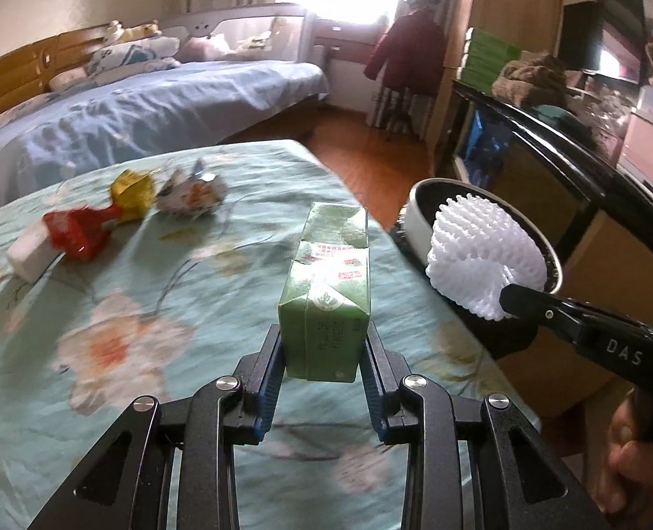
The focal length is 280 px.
> Find the green milk carton and give the pixel.
(329, 292)
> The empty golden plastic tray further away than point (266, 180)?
empty golden plastic tray not found
> So how far away from us is point (293, 436) in this picture?
about 13.3 cm
